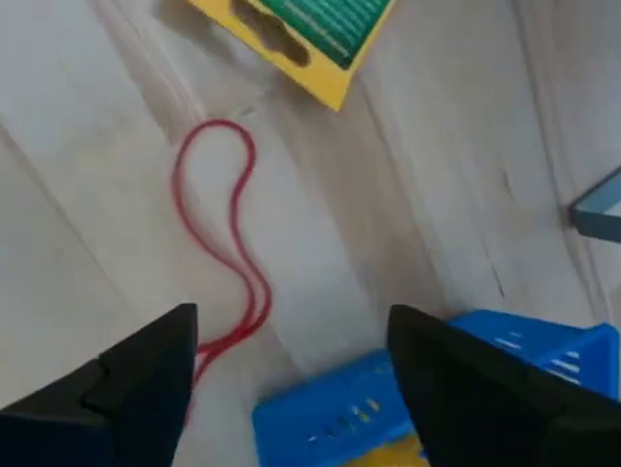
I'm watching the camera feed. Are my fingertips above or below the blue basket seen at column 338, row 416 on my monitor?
above
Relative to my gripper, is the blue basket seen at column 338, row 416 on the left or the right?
right
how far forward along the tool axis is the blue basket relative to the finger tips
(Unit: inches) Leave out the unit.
1.7
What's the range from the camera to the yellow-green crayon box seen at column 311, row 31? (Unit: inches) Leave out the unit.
6.1
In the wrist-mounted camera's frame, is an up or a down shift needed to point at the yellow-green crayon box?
up
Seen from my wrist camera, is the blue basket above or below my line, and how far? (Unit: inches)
down 2.6
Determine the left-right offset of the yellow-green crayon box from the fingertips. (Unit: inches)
right 0.4
